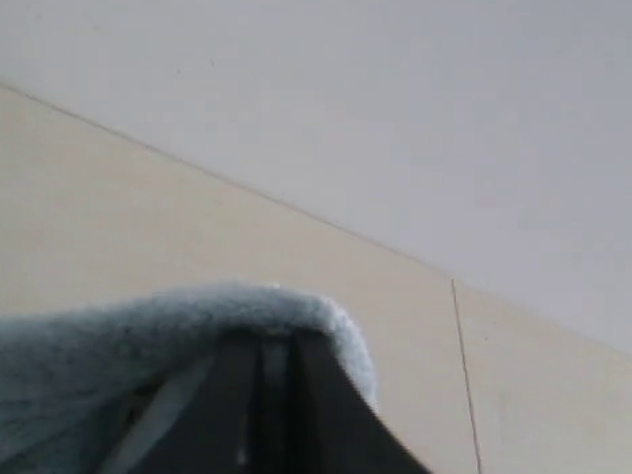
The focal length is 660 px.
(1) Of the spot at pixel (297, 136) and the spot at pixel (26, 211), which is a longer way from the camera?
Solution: spot at pixel (297, 136)
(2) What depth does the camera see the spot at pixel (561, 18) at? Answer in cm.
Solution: 53.1
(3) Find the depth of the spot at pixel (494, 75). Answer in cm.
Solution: 57.7
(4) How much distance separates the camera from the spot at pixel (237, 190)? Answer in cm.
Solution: 69.3
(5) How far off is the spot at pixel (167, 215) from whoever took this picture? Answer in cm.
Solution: 62.1
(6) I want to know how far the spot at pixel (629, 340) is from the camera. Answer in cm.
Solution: 85.0
